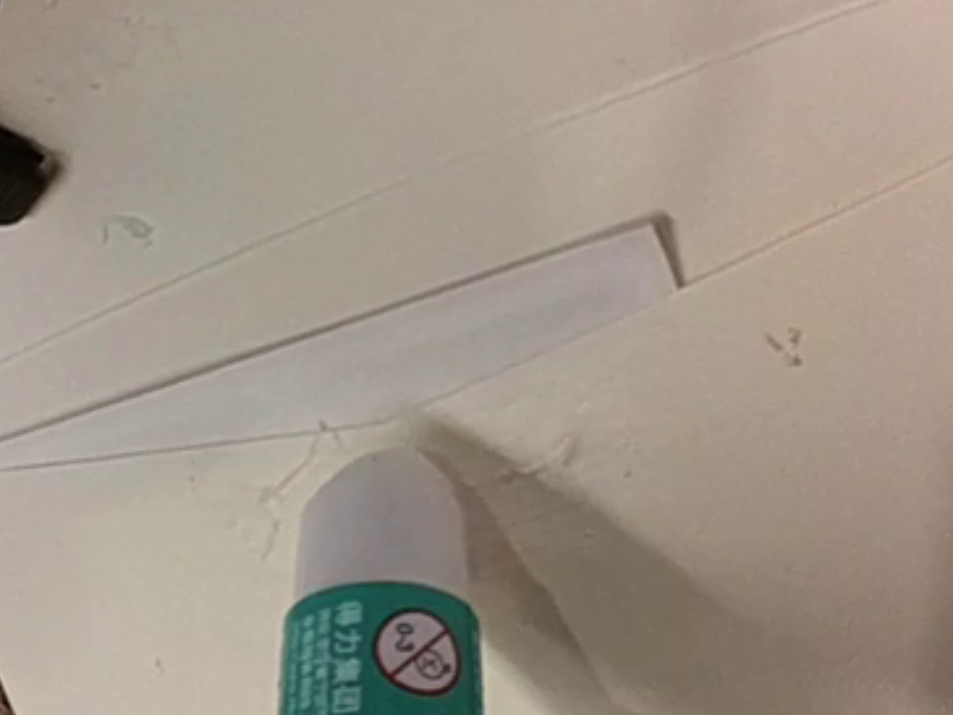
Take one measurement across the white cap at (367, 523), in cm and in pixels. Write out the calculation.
True size ~ 1.9 cm
Opposite edges: (302, 523), (462, 523)
Size in the image = 462 - 302 = 160 px
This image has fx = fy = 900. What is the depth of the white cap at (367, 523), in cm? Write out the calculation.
Distance from the camera = focal length * true size / size in the image = 900 * 1.9 / 160 = 10.7 cm
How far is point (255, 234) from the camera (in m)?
0.124
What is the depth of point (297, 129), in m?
0.118
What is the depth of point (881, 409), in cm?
9.1
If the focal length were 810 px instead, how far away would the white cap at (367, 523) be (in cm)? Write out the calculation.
Distance from the camera = focal length * true size / size in the image = 810 * 1.9 / 160 = 9.6 cm
